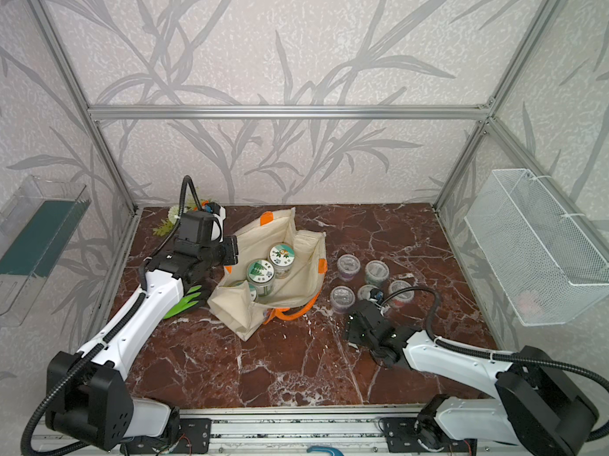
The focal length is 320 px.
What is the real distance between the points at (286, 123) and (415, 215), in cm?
59.8
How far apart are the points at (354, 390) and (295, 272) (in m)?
0.372
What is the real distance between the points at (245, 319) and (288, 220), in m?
0.291
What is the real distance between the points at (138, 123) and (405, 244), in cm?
96.4
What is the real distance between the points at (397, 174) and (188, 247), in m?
0.868
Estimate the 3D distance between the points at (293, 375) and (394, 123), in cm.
81.2
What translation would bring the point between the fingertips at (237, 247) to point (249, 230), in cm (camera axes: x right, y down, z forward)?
2.9, -4.5, 2.1
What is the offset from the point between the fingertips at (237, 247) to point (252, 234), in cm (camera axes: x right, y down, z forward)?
3.7, -3.4, 3.3
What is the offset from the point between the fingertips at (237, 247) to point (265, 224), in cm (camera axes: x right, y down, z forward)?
7.1, -6.0, 2.9
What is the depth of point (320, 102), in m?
0.967
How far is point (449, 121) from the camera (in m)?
1.015
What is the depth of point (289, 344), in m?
0.893
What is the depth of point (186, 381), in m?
0.834
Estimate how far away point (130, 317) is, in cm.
48.0
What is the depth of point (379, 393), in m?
0.814
